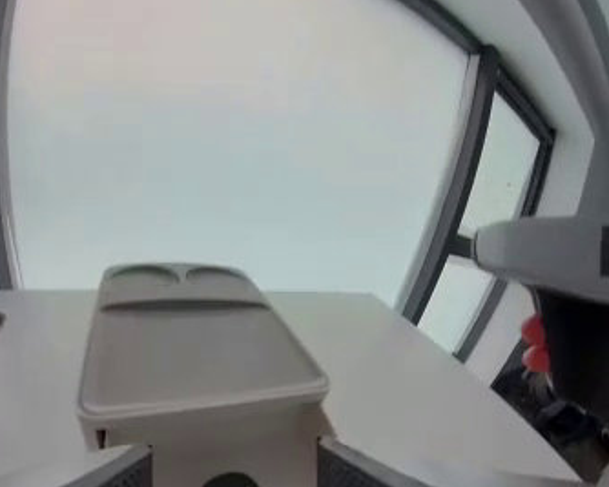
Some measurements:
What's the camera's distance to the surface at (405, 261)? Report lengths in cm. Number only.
130.8
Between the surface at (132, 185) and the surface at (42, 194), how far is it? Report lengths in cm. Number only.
25.4
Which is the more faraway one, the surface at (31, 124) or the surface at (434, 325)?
surface at (434, 325)
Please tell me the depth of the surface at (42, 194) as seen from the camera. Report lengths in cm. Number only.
54.5
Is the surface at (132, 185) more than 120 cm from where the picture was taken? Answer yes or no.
No.
